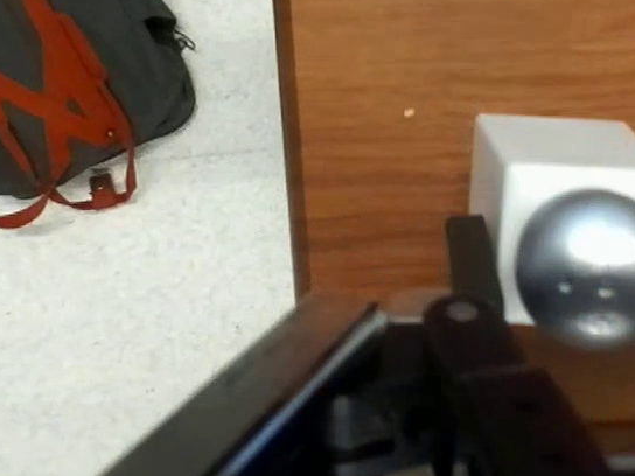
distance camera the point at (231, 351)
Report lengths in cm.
109.5 cm.
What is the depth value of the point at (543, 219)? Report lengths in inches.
5.9 in.
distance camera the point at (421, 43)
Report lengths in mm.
245 mm.
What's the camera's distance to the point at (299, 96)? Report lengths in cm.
25.4 cm.
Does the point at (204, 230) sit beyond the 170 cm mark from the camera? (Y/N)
N.
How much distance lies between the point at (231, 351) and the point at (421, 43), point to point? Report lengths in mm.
882 mm.
